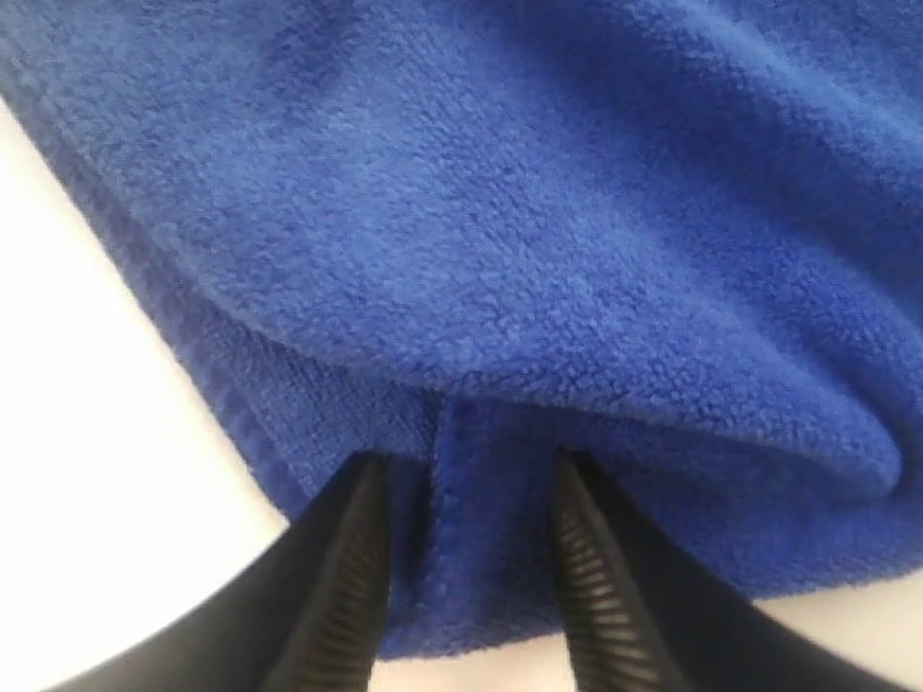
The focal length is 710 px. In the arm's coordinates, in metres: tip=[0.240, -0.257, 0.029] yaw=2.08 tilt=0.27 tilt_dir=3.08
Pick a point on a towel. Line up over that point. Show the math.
Towel: pixel (463, 238)
Spot straight below the gripper: (468, 503)
Gap right in the picture ≈ -0.004 m
Gap up in the picture ≈ 0.044 m
Picture right, in the arm's axes = (cos(yaw), sin(yaw)) = (cos(2.08), sin(2.08)) = (-0.487, 0.873)
Picture up, in the arm's axes = (-sin(yaw), cos(yaw)) = (-0.873, -0.487)
Move = gap right × picture right + gap up × picture up = -0.004 × (-0.487, 0.873) + 0.044 × (-0.873, -0.487) = (-0.036, -0.025) m
New position = tip + move = (0.240, -0.257) + (-0.036, -0.025) = (0.204, -0.282) m
Distance to move = √((-0.036)² + (-0.025)²) = 0.044 m
Already lined up (within 0.02 m)? 0.044 ≥ 0.02, so no
